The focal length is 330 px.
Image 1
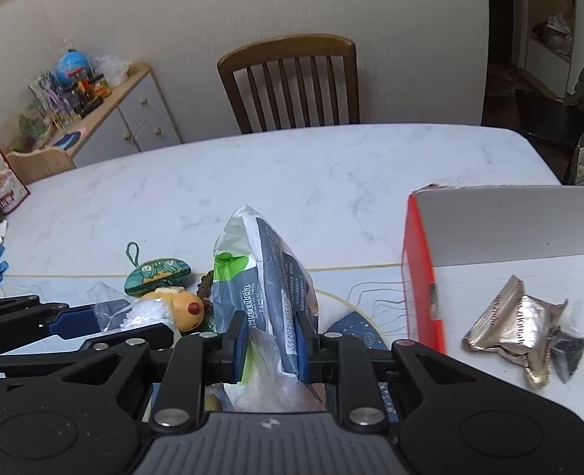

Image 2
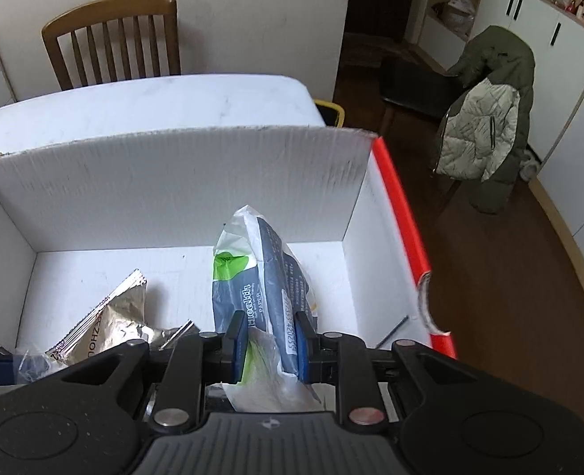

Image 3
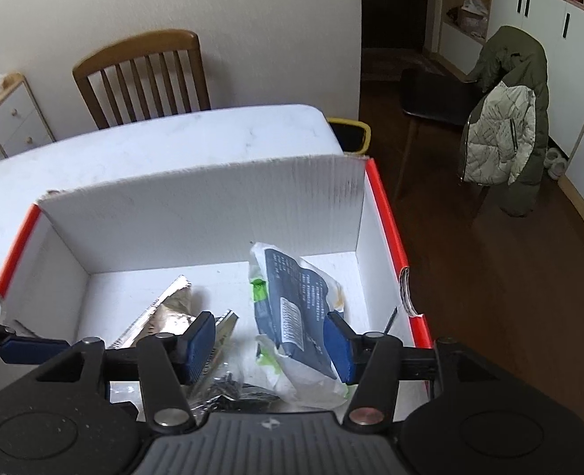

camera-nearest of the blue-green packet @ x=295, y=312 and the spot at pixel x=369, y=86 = the blue-green packet @ x=295, y=312
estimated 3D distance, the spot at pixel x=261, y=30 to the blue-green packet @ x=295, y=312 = 107.1 centimeters
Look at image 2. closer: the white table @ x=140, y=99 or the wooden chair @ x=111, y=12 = the white table
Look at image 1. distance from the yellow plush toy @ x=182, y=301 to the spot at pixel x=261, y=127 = 97.7 centimeters
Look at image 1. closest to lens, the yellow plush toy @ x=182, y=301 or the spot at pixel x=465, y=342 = the spot at pixel x=465, y=342
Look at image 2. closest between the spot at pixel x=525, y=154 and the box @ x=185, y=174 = the box @ x=185, y=174
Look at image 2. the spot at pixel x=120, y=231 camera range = 23.0 centimeters
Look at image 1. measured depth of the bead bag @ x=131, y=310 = 17.9 centimeters
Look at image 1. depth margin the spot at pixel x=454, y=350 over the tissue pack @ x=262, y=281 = 13.9 centimeters
